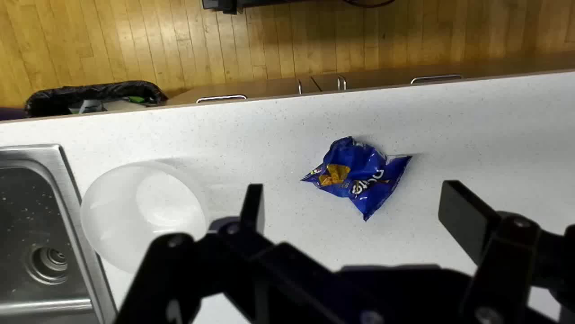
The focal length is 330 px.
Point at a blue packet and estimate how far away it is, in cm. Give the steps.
Position in the image: (358, 173)
Edges: (328, 150), (392, 191)
Size in pixels = sqrt((392 - 328)^2 + (191 - 150)^2) = 76 px
Actual size: about 12.7 cm
Distance from the camera = focal length * actual size / size in pixels = 330 * 12.7 / 76 = 55.1 cm
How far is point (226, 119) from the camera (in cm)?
55.7
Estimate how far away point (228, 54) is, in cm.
136.2
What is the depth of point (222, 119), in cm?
55.6
